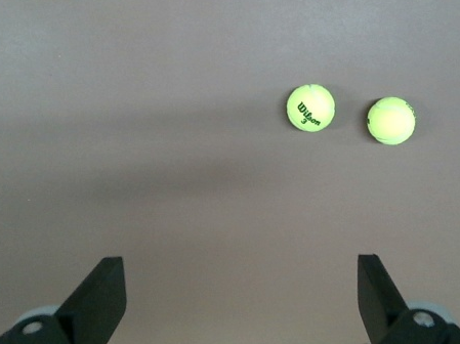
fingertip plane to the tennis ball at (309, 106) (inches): 14.9
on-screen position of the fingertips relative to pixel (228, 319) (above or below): above
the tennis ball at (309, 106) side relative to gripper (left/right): right
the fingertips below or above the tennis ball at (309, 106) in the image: below
